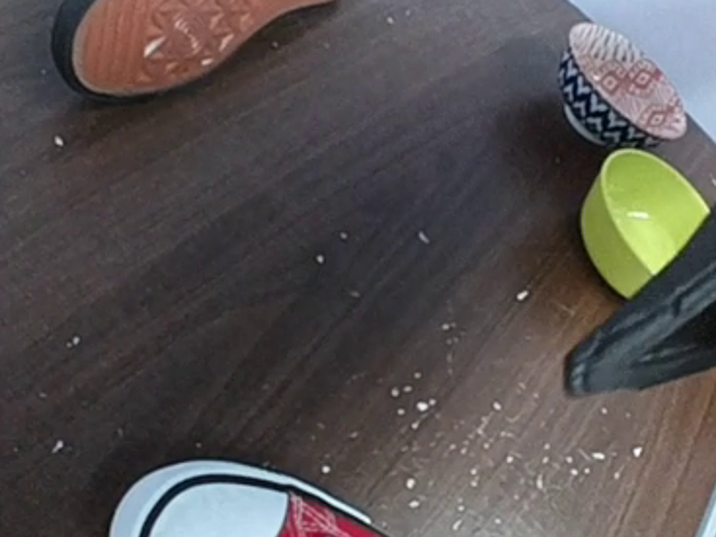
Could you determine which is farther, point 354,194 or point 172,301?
point 354,194

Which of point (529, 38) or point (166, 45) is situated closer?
point (166, 45)

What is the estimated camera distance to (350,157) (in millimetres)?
383

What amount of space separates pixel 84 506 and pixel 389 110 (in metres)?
0.30

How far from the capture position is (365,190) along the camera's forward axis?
1.228 ft

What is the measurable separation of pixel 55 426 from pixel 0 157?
5.65 inches

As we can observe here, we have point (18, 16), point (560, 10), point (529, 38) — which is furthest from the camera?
point (560, 10)

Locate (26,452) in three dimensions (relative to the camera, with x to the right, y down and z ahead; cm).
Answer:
(-13.5, 7.2, 23.6)

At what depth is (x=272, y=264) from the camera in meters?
0.33

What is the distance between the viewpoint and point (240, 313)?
1.003 ft

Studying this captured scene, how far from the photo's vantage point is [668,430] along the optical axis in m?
0.37

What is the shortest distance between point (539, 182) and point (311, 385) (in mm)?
232

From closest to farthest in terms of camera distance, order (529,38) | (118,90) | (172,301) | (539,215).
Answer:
(172,301)
(118,90)
(539,215)
(529,38)

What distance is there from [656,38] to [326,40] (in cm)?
40.7

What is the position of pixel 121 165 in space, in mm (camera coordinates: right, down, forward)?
(-121, -55, 322)

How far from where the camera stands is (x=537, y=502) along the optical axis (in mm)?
313

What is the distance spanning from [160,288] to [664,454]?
1.002 ft

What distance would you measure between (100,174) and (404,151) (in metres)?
0.18

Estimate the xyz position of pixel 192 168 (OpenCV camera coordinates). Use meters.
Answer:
(-0.087, -0.053, 0.337)

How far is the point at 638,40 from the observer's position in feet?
2.12

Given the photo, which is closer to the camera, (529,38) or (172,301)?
(172,301)

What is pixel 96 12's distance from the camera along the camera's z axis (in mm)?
286

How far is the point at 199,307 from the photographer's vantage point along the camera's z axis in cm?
29.9
